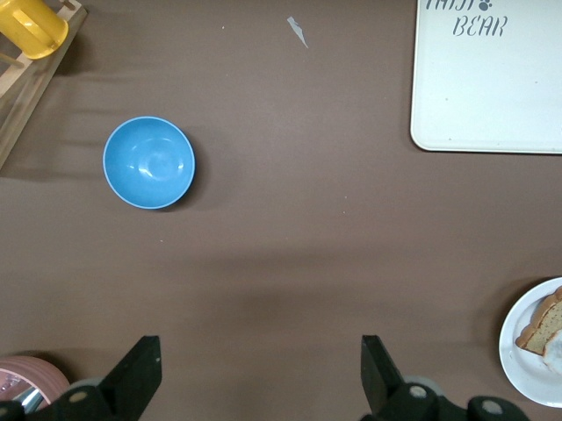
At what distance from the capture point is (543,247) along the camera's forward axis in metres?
0.562

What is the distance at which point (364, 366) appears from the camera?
0.143 metres

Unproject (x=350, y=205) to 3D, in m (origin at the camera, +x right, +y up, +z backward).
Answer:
(0.109, 0.014, -0.555)

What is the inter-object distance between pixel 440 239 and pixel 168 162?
1.515 ft

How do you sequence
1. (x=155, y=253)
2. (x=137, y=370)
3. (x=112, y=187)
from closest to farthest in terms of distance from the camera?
1. (x=137, y=370)
2. (x=112, y=187)
3. (x=155, y=253)

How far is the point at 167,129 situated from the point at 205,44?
14.7 centimetres

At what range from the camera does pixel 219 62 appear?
53.0cm

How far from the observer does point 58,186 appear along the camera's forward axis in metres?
0.554

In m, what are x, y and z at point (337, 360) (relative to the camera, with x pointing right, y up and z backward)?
(0.093, -0.253, -0.587)

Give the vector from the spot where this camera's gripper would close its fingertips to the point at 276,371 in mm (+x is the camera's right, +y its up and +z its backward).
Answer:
(-3, -212, -426)

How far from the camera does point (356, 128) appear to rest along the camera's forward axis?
21.28 inches

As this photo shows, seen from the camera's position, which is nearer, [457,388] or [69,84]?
[69,84]

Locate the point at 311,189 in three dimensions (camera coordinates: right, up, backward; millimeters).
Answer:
(45, 40, -552)

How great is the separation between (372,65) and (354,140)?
0.120m

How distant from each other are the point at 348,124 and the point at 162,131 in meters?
0.290

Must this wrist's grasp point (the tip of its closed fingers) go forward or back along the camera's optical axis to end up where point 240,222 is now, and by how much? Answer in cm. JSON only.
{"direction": "forward", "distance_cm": 39.5}

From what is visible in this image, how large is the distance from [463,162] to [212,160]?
405 millimetres

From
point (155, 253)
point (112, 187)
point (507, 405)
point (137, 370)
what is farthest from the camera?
point (155, 253)

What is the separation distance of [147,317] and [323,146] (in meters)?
0.415

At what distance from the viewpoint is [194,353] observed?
58.8 centimetres

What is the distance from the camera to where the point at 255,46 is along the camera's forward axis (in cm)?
52.7

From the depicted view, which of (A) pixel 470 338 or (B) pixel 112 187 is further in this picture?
(A) pixel 470 338

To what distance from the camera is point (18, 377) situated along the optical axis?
0.555 meters

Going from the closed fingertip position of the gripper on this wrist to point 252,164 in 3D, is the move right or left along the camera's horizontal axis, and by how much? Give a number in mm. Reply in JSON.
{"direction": "left", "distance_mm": 40}

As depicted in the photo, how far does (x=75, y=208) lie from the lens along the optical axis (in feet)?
1.830

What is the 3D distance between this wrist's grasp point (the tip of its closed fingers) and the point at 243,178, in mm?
408
